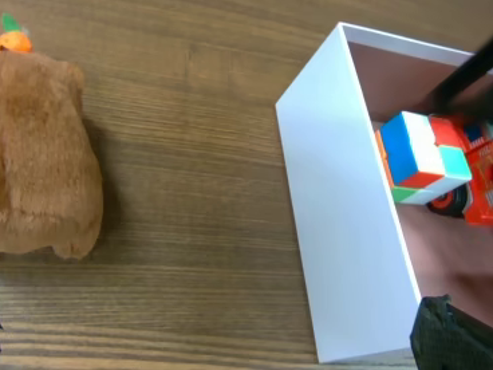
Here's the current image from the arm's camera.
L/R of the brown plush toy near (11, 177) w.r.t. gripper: left
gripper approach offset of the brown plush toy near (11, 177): 8.3cm
